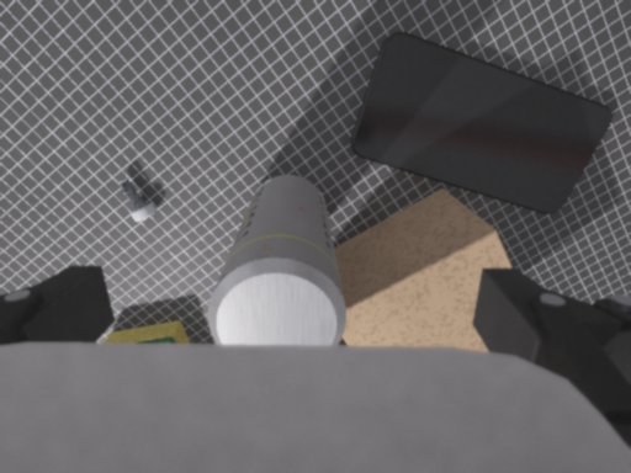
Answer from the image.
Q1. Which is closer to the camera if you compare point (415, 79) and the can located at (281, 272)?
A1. The can located at (281, 272)

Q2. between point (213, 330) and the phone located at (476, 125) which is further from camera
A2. The phone located at (476, 125)

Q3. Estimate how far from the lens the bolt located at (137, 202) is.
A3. 0.249 m

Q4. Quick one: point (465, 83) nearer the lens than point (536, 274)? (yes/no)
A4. Yes

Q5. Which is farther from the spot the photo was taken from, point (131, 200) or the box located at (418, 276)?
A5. Point (131, 200)

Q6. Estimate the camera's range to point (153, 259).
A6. 0.276 m

